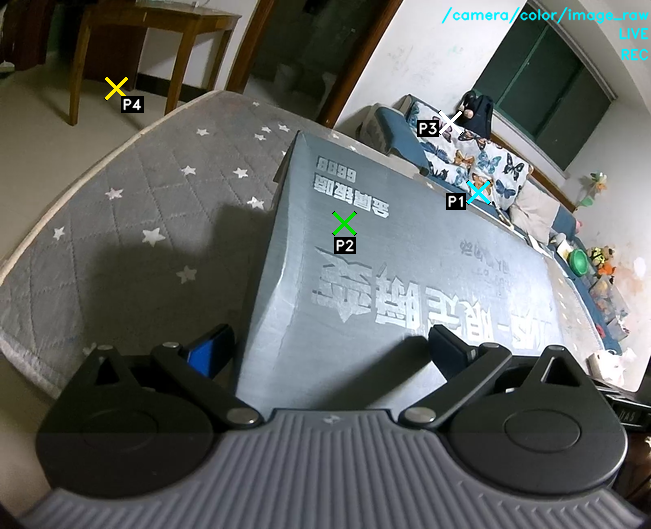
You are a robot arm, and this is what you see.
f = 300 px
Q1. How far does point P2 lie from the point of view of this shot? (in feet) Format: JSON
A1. {"result_ft": 0.5}

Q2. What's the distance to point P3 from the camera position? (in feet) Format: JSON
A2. {"result_ft": 6.2}

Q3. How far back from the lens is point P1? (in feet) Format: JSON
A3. {"result_ft": 6.7}

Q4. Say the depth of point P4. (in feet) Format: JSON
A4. {"result_ft": 5.6}

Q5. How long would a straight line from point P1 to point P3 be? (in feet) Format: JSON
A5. {"result_ft": 1.8}

